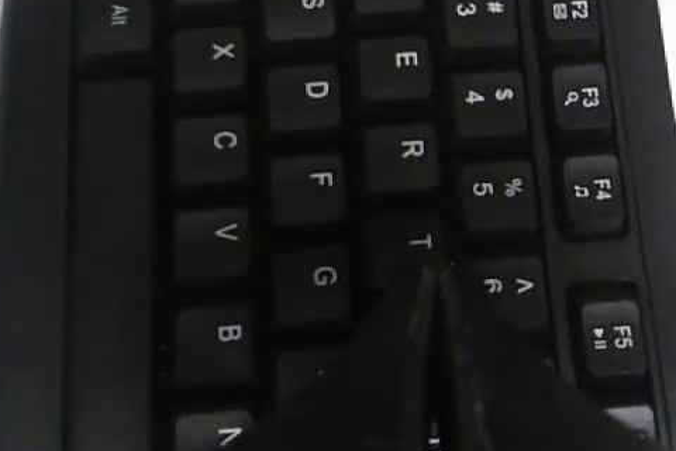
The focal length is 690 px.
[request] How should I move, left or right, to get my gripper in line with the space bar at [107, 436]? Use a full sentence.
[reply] In the photo, the space bar is found to the left of the gripper.
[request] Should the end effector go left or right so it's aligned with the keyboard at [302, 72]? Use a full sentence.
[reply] The side of the gripper that the keyboard is on is the left.
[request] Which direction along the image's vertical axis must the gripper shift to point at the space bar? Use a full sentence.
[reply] In the camera picture, the jaws need to travel toward the space bar by going down.
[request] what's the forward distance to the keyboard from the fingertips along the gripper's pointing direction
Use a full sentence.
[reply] Ignoring sideways offset, the keyboard is ahead of the fingertips along the gripper's pointing direction by 3.9 cm.
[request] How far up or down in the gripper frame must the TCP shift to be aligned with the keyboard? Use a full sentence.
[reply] In the gripper's frame, the keyboard sits relative to its pointing line, up or down, at 4.0 cm up.
